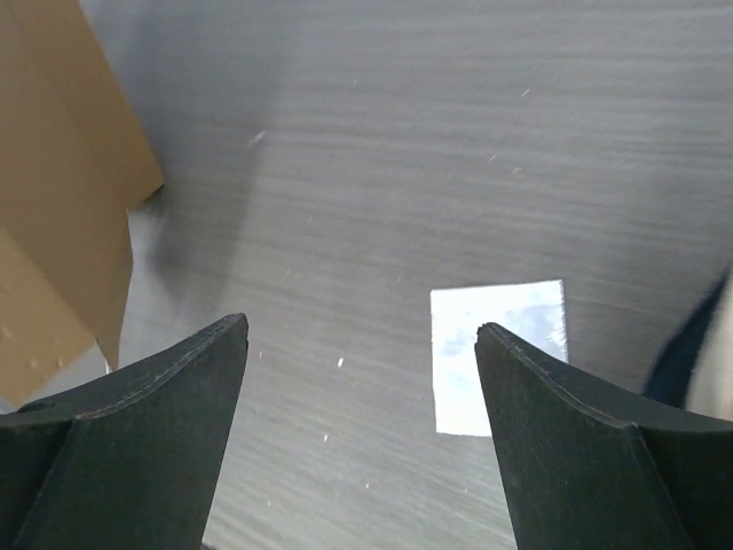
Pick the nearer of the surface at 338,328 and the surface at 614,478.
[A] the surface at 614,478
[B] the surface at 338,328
A
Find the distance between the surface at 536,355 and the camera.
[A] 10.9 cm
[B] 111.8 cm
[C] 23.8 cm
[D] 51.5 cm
A
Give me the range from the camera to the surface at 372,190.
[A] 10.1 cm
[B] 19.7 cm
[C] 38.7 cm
C
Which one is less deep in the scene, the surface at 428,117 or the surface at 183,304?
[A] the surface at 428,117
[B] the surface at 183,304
A
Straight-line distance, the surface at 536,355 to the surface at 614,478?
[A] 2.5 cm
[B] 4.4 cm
B
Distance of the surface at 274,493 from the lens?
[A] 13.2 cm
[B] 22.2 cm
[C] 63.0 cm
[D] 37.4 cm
D
